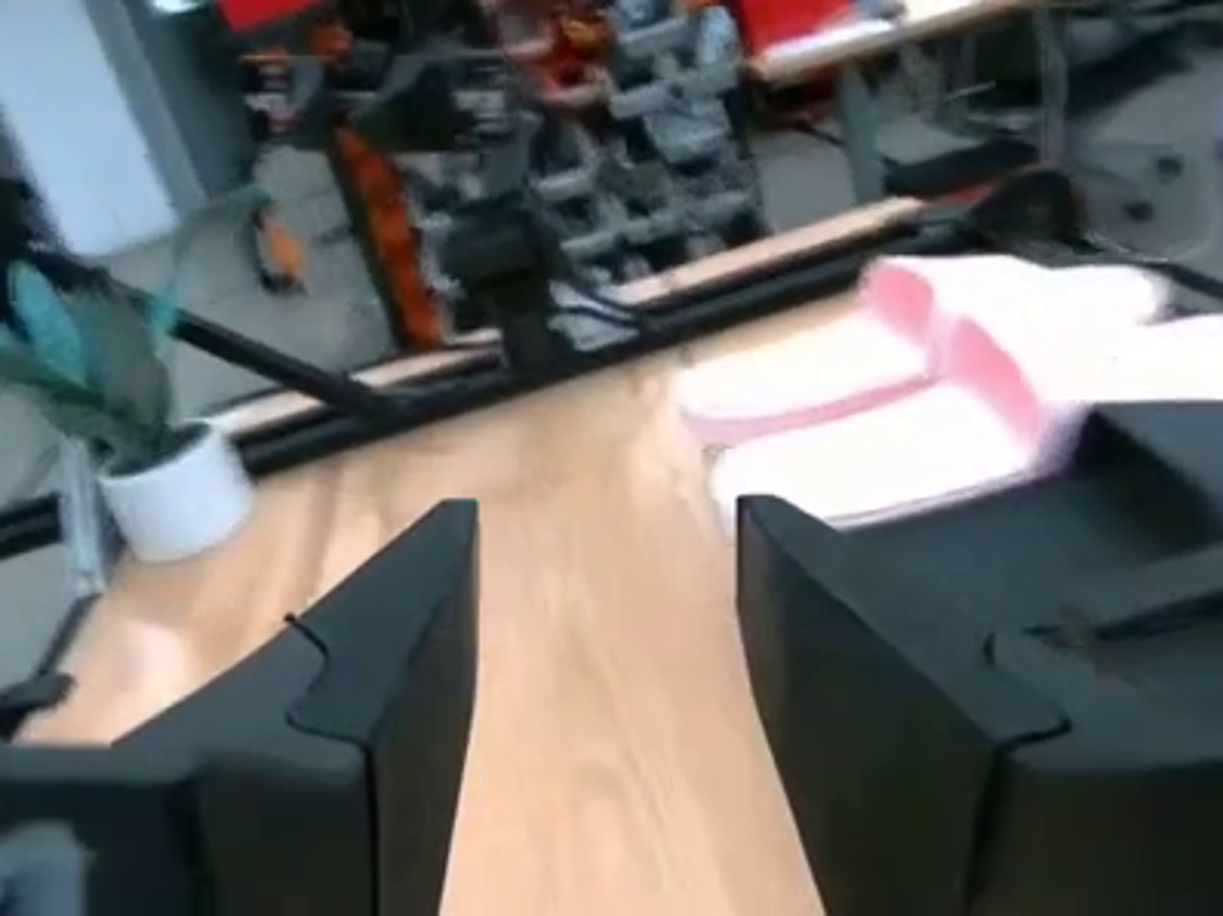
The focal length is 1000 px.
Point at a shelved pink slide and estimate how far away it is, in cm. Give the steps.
Position in the image: (861, 361)
Endpoints: (678, 395), (1085, 268)
Size in pixels = √((1085 - 678)² + (395 - 268)²) = 426 px
Physical size ≈ 22.3 cm
Depth = focal length · physical size / size in pixels = 1000 · 22.3 / 426 = 52.3 cm
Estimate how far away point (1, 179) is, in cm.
76.2
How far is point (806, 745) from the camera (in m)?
0.086
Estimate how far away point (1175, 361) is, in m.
0.404
